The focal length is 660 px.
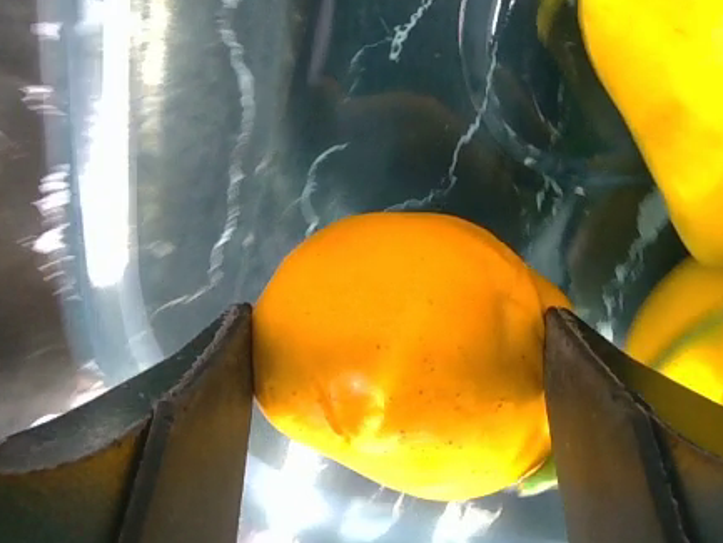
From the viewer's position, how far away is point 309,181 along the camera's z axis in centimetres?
21.3

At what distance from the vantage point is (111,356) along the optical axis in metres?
0.252

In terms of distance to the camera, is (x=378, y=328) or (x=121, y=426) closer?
(x=121, y=426)

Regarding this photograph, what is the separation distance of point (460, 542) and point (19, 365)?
19.3 centimetres

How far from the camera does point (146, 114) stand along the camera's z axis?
0.206m

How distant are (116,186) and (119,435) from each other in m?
0.154

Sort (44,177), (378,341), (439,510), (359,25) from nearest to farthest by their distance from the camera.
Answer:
(378,341) → (359,25) → (44,177) → (439,510)

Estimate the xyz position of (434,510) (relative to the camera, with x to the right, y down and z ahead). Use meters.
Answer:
(0.031, 0.101, 0.280)

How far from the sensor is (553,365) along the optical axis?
0.420 ft

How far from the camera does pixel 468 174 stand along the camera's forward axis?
20.7 cm

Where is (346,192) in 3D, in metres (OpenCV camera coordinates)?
(-0.005, -0.026, 0.214)

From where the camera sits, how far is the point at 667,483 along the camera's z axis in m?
0.073

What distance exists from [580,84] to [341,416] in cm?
12.6

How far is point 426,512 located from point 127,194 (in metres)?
0.175

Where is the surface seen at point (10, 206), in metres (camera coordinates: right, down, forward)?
(-0.116, -0.022, 0.224)

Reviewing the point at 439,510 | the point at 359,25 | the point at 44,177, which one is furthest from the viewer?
the point at 439,510

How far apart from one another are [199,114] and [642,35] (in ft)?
0.434

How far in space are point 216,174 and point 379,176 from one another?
0.053m

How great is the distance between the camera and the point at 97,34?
195mm

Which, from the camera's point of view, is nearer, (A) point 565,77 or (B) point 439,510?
(A) point 565,77

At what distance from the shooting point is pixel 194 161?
0.696 ft

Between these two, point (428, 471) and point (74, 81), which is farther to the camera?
point (74, 81)

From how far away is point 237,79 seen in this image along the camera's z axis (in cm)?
19.8
